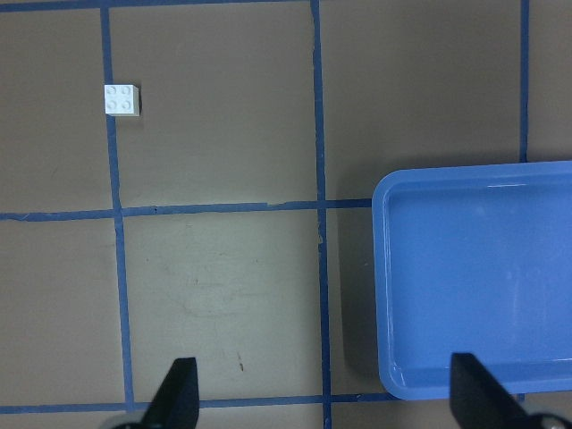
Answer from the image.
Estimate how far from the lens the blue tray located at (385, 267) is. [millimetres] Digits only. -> 471
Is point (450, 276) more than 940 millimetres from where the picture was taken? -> No.
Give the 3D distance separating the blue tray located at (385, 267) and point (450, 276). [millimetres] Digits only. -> 91
